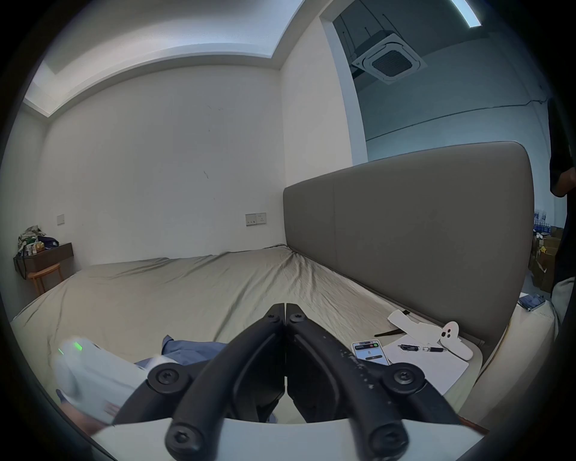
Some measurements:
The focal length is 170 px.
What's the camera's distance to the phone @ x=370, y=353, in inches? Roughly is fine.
12 inches.
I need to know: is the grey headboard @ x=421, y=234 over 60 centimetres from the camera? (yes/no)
No.
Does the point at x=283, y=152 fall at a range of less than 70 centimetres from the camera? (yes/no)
No.
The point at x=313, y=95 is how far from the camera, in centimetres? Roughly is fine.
87 centimetres.
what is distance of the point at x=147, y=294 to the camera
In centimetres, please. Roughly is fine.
59 centimetres.
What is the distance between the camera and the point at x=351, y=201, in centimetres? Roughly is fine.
66 centimetres.
